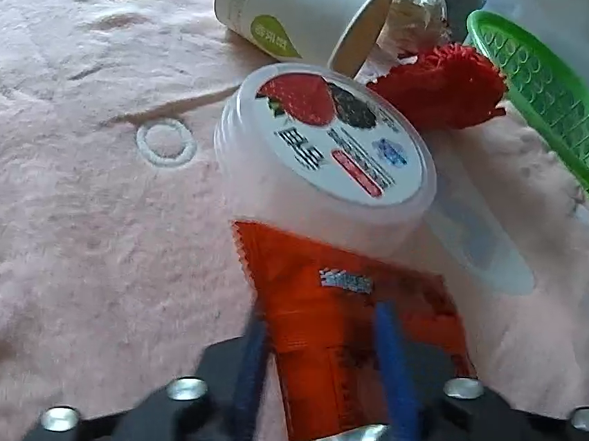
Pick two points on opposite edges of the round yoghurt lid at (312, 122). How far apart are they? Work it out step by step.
Actual size: about 8.7 cm
Endpoints: (243, 83), (434, 192)
Size in pixels = sqrt((434 - 243)^2 + (192 - 83)^2) = 220 px
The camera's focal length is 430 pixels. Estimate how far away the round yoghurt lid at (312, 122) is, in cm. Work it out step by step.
Distance from the camera = focal length * actual size / size in pixels = 430 * 8.7 / 220 = 17.0 cm
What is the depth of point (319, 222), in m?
0.140
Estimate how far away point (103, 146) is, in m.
0.159
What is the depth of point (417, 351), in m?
0.095
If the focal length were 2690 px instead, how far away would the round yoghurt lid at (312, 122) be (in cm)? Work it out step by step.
Distance from the camera = focal length * actual size / size in pixels = 2690 * 8.7 / 220 = 106.4 cm
